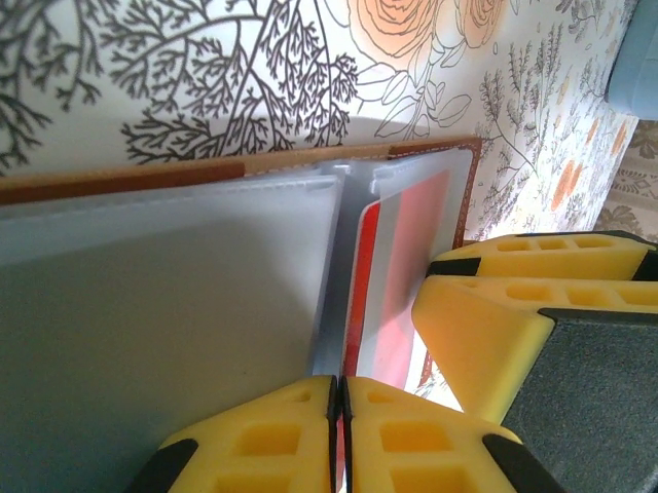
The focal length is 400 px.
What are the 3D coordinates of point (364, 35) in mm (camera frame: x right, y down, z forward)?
(6, -42, 80)

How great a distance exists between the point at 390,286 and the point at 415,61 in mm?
56

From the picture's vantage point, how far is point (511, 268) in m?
0.125

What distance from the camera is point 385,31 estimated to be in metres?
0.084

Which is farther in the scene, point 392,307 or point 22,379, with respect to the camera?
point 392,307

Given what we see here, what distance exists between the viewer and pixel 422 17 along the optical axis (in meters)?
0.092

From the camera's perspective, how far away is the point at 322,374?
0.308 feet

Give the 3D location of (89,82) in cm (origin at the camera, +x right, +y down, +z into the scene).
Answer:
(-2.9, -2.0, 4.7)

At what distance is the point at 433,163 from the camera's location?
10.8cm

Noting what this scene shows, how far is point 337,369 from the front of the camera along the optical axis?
93 millimetres

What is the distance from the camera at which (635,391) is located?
80mm

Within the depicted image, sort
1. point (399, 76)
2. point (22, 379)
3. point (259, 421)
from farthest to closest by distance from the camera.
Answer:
1. point (399, 76)
2. point (259, 421)
3. point (22, 379)

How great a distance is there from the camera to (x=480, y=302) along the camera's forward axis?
96mm

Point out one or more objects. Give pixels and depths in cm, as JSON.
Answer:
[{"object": "holder", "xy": [123, 180], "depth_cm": 5.3}]

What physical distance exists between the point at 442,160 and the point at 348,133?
39mm

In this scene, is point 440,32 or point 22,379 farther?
point 440,32

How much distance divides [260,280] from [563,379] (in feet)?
0.222
